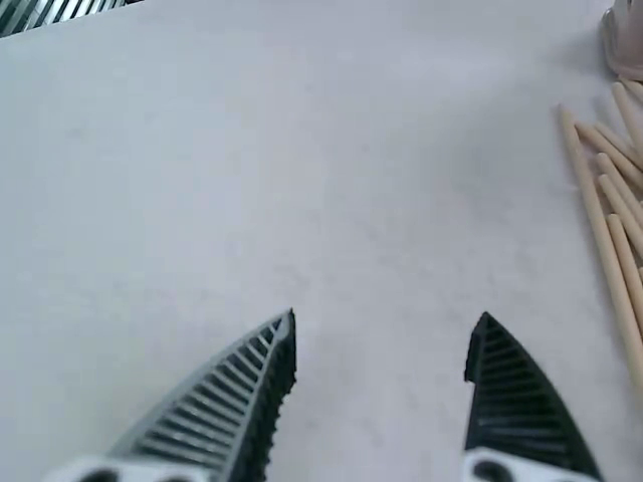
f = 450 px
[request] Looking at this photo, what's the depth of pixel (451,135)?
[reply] ~0.252 m
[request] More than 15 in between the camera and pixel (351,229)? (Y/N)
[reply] N
